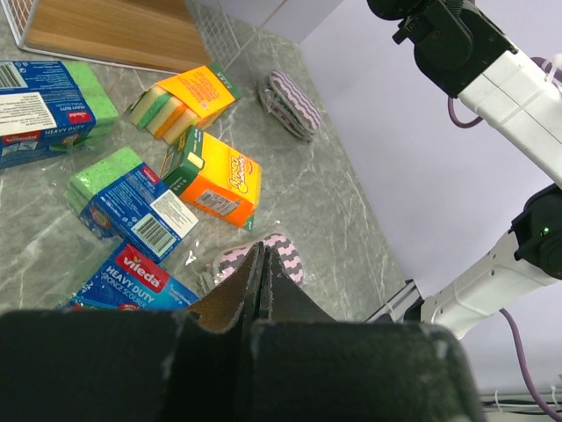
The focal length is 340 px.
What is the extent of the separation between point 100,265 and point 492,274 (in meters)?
0.444

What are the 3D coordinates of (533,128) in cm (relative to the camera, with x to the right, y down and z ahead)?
(23.0, -7.6, 30.7)

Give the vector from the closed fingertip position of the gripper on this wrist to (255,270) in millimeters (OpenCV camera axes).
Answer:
(-2, 1, -37)

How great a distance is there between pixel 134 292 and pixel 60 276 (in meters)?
0.087

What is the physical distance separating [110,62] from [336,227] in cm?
49.1

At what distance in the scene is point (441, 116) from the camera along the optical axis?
0.766 m

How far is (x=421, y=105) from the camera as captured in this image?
787 mm

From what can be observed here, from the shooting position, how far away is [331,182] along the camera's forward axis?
775mm

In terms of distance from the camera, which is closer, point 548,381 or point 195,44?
point 195,44

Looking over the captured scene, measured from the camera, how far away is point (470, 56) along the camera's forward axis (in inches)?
11.19

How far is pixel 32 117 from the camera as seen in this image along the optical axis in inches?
12.13

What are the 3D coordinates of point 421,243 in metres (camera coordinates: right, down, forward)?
(0.343, 0.074, 0.827)

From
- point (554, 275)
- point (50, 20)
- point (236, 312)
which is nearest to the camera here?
point (236, 312)

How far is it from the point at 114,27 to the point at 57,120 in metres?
0.244

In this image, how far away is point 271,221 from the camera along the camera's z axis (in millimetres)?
583

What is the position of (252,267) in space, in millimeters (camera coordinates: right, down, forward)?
(-9, 18, 115)

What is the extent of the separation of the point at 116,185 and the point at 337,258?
1.472 ft

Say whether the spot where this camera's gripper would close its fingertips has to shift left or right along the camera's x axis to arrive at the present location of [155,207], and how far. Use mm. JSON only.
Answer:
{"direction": "left", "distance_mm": 126}

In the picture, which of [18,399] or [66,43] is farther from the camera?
[66,43]

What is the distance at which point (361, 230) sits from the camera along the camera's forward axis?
0.785 m

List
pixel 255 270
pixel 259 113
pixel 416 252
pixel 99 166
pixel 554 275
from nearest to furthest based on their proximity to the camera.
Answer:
pixel 255 270, pixel 99 166, pixel 554 275, pixel 259 113, pixel 416 252

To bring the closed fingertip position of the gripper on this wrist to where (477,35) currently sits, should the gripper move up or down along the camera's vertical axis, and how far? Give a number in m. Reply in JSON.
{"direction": "up", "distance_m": 0.162}

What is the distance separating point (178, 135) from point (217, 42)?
31.4 cm

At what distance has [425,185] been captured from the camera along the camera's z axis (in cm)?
80.5

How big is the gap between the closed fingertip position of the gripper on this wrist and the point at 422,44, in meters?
0.240

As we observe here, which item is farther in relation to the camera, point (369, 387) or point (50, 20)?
point (50, 20)

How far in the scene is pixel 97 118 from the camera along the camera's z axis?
1.167ft
